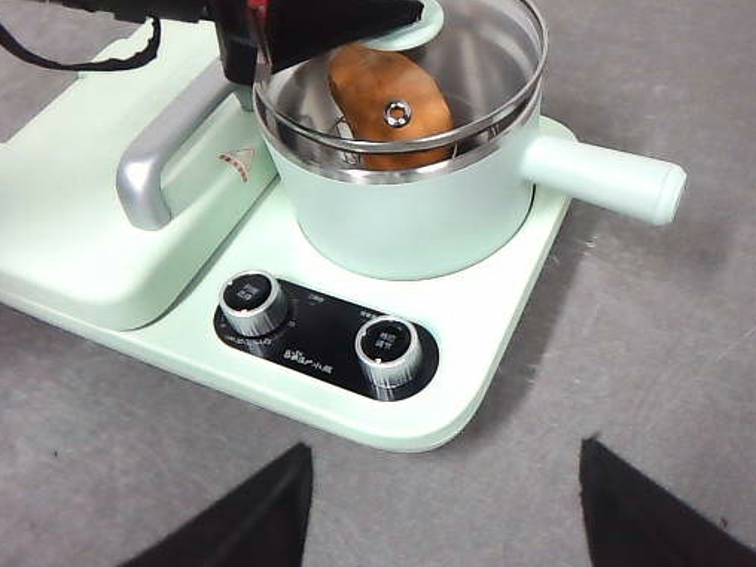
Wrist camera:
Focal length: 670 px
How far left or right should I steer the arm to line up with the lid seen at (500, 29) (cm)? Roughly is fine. 3 centimetres right
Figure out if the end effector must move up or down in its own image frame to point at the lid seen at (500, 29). up
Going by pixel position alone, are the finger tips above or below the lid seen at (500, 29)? below
